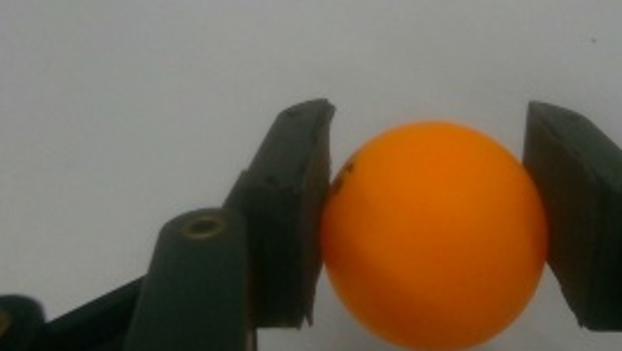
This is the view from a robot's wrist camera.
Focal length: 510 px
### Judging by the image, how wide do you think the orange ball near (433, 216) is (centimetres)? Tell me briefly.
A grasp on the orange ball near (433, 216) requires a jaw opening of about 3.5 cm.

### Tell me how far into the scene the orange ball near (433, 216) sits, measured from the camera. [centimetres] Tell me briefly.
The distance between the lens and the orange ball near (433, 216) is 7.5 cm.

